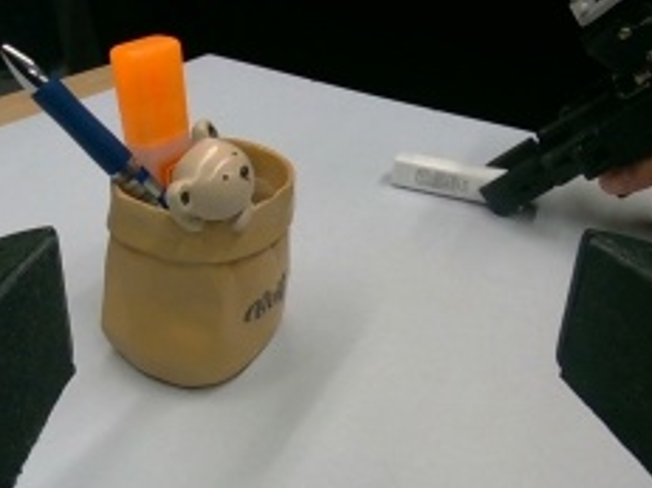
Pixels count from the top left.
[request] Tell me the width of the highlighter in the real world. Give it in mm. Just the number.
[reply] 26
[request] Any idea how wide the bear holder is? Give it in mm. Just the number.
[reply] 70
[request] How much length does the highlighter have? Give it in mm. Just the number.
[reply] 51
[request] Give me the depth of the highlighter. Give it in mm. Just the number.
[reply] 217
